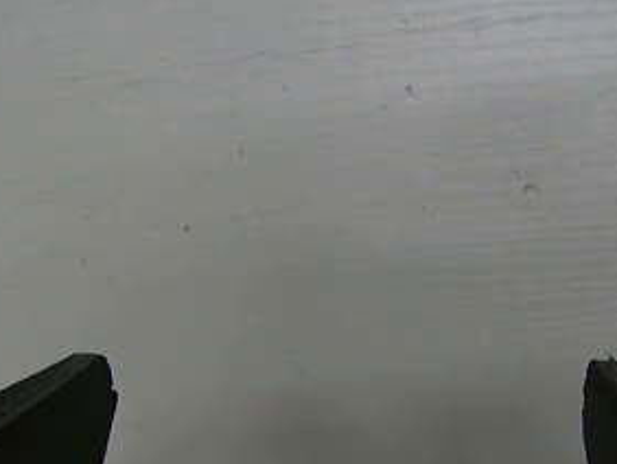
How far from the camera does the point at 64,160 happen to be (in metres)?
0.257

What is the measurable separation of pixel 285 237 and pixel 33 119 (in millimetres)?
81

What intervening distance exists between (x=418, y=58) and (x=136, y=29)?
79 millimetres

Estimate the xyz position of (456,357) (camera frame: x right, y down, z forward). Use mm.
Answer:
(42, 36, 239)

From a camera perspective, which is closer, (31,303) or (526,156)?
(526,156)

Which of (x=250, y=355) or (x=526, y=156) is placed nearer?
(x=526, y=156)

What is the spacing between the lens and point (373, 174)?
0.238m

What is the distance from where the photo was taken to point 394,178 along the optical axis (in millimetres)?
237

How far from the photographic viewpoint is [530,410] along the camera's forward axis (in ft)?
0.776

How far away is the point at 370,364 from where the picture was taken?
0.245m

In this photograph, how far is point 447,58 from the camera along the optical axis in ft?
0.753

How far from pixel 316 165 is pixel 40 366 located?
0.350 feet

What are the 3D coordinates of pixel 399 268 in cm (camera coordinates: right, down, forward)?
(2.6, 1.0, 23.9)

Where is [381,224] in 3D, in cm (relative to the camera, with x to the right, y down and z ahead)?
(2.1, -0.2, 23.9)

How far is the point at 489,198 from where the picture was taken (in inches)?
9.12

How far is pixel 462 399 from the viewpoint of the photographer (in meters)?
0.240

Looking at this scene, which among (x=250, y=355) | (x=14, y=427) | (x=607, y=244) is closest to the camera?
(x=14, y=427)

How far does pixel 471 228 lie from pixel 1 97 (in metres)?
0.141

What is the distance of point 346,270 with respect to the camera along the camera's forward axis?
0.796 feet

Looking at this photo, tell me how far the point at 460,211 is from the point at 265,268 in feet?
0.189

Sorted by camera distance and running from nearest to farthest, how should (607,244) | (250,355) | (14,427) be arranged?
1. (14,427)
2. (607,244)
3. (250,355)

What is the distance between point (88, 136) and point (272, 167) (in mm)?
55

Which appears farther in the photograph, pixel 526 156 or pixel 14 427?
pixel 526 156
